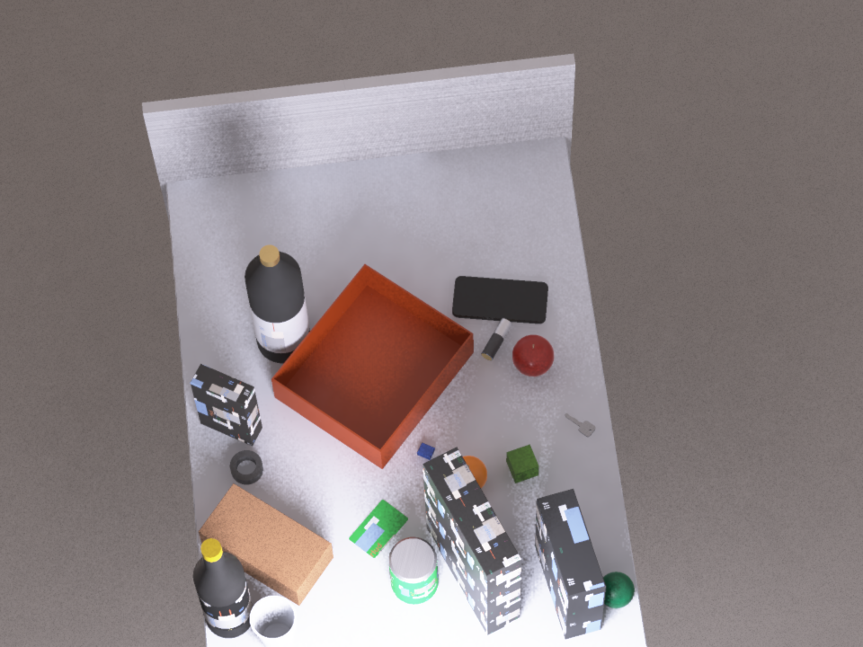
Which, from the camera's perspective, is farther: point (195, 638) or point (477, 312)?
point (195, 638)

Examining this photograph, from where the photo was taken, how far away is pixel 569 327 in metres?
4.354

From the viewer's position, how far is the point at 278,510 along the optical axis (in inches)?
163.77

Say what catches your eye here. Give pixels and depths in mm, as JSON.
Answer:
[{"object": "block", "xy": [522, 464], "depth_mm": 4212}, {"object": "phone", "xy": [500, 299], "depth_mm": 4369}]

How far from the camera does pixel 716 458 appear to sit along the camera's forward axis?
5045 mm

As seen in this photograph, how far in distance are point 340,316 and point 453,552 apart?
497 mm

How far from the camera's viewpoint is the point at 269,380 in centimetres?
432.6

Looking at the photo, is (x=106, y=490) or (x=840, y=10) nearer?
(x=106, y=490)

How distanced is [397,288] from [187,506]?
2.994 feet

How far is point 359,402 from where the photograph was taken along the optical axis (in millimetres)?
4303

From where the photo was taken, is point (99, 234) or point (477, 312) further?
point (99, 234)

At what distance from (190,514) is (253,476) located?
812 millimetres

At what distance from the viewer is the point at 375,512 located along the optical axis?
166.33 inches

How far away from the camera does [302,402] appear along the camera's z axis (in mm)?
4238

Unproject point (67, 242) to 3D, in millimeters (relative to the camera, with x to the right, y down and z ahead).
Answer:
(-715, -160, 5268)

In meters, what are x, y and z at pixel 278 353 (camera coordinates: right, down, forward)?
(-0.246, 0.048, 4.304)

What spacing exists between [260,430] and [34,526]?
0.895m

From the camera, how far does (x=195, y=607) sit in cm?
494.3
